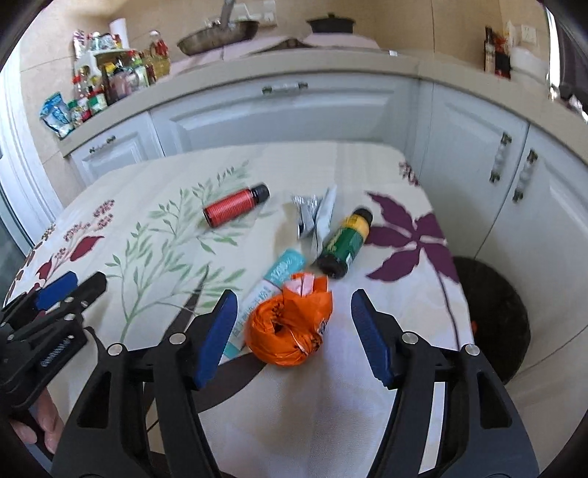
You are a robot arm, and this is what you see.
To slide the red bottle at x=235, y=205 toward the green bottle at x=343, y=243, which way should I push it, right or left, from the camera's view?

right

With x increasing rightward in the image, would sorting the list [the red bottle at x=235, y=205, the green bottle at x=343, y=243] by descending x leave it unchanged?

no

